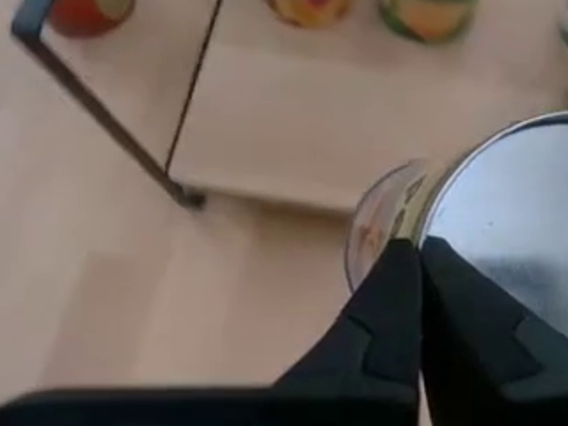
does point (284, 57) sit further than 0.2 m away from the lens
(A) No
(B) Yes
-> B
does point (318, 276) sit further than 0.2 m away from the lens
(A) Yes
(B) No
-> A
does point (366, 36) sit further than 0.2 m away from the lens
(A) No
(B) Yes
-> B
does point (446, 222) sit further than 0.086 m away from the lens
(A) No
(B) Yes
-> B
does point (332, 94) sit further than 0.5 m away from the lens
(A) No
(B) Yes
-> A
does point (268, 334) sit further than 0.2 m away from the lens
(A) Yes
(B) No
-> A
